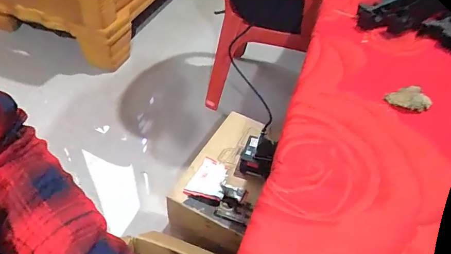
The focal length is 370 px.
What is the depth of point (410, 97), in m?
0.520
